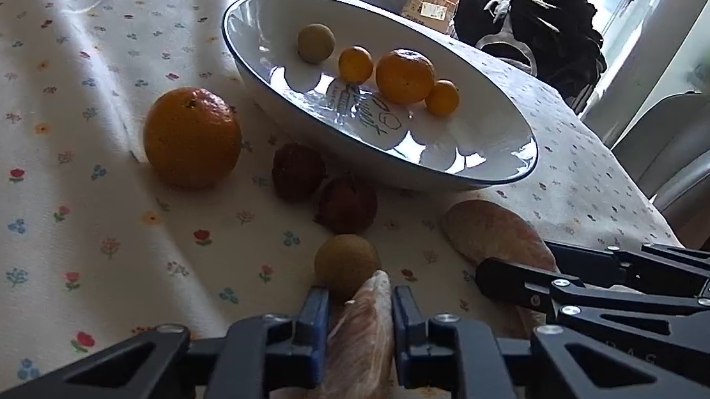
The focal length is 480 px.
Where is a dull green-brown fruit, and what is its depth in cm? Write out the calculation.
Location: (315, 42)
Endpoints: (316, 23), (316, 64)
Size in pixels = 64 - 23 = 41 px
Actual size ≈ 2.8 cm
Depth = focal length × actual size / size in pixels = 480 × 2.8 / 41 = 32.8 cm
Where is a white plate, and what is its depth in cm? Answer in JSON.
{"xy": [482, 146], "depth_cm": 30.5}
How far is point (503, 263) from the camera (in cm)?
20.8
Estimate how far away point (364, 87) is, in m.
0.328
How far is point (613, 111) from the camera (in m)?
1.250
